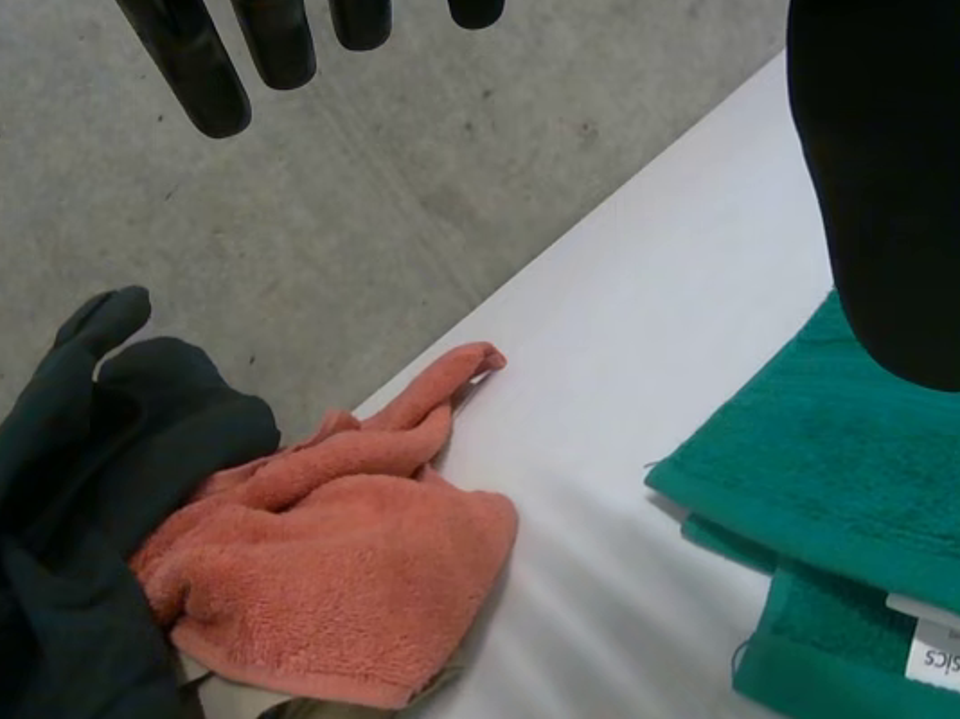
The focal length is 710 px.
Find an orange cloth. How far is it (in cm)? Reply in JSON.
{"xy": [333, 558], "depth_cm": 28.3}
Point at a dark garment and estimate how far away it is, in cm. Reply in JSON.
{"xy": [45, 522], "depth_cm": 29.5}
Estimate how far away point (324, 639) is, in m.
0.255
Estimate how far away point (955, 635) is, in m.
0.188
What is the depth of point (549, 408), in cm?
43.5
